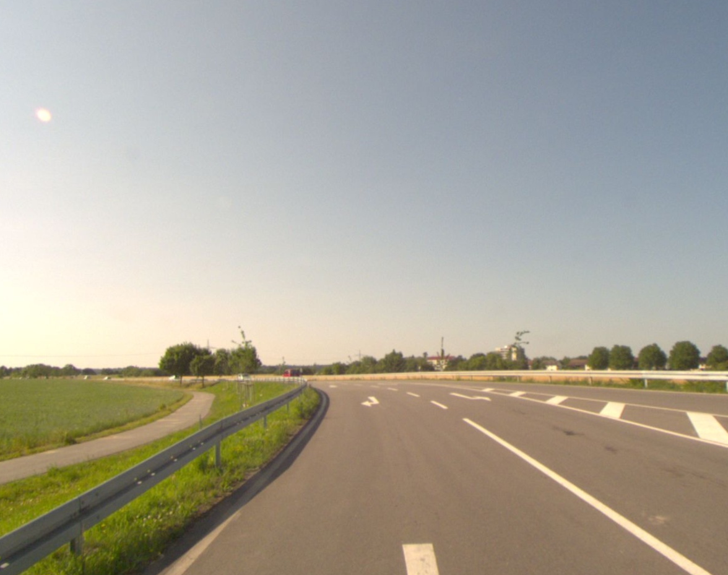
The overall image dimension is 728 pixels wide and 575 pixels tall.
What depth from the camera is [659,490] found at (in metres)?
6.34

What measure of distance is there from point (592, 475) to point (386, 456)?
3637 millimetres

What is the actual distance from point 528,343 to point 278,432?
36284 millimetres

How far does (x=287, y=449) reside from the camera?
10832 millimetres

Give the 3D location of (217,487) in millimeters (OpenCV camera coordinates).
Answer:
(-2071, 2859, 7934)

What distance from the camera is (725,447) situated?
885 cm

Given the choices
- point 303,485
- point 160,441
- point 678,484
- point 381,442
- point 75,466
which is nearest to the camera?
point 678,484

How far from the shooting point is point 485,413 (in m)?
15.6

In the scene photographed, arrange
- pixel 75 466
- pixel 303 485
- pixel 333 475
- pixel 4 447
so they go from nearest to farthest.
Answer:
pixel 303 485
pixel 333 475
pixel 75 466
pixel 4 447

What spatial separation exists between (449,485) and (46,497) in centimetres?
934

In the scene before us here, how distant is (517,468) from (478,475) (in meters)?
0.74

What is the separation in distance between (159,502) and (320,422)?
8780 millimetres

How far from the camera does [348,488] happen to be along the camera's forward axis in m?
7.27

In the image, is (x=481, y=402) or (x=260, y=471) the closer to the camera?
(x=260, y=471)

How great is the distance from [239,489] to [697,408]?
13298mm

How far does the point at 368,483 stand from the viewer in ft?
24.8

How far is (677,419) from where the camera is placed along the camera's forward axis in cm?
1265

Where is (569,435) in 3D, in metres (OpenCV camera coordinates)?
(4.24, 2.99, 10.92)

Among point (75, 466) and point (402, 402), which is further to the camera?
point (402, 402)

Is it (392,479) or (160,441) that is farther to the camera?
(160,441)

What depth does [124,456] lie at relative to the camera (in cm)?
1809

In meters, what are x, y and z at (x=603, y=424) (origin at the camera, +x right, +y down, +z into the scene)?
(5.58, 3.12, 12.32)

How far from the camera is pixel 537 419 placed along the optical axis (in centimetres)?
1370
